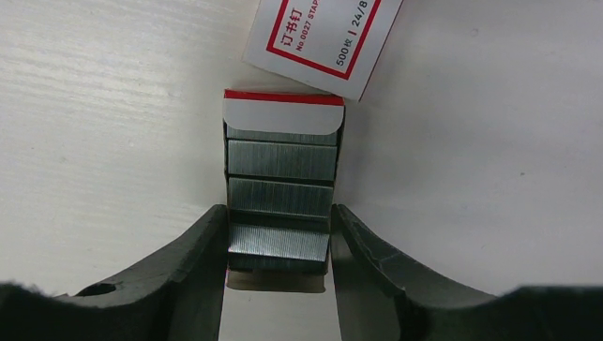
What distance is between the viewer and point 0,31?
12.0cm

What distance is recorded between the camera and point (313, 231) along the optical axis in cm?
14.4

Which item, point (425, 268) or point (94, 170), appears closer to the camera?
point (425, 268)

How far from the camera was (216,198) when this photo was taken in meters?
0.150

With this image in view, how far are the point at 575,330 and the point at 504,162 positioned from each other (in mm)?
136

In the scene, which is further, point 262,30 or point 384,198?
point 384,198

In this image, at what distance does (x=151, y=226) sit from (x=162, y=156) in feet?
0.096

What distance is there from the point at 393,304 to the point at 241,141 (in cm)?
8.1

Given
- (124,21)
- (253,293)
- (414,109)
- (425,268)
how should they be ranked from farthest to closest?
(253,293)
(414,109)
(124,21)
(425,268)

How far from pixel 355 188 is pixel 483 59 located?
62 millimetres

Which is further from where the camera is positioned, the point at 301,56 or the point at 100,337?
the point at 301,56

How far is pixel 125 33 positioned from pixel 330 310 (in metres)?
0.136

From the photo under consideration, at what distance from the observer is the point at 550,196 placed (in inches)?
6.47

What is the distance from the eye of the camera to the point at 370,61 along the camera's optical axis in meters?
0.124

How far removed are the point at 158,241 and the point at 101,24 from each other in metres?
0.080

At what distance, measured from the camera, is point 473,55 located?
138 millimetres

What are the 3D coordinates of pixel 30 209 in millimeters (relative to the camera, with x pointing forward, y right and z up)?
(145, -100, -14)

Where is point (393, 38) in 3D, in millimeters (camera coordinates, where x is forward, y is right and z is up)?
(133, 30, 43)

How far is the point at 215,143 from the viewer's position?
0.142m

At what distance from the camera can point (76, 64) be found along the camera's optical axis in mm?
126

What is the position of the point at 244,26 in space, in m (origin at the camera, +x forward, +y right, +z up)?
(0.127, -0.018, 0.046)

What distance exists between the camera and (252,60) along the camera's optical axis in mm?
128

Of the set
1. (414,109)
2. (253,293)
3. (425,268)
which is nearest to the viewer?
(425,268)
